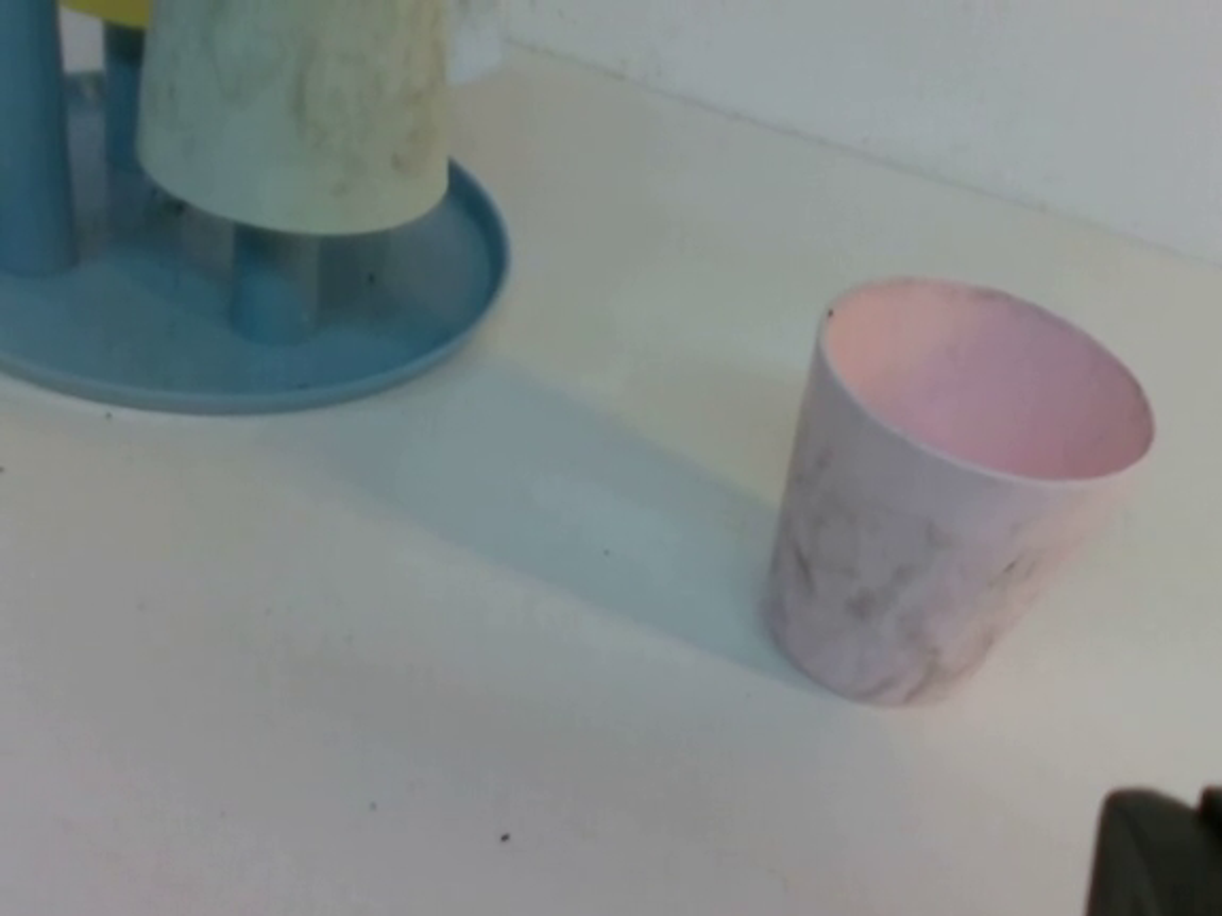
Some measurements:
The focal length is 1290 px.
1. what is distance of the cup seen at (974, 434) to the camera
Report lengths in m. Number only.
0.329
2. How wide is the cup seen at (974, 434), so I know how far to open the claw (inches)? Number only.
2.6
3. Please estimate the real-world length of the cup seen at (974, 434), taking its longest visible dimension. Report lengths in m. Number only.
0.100
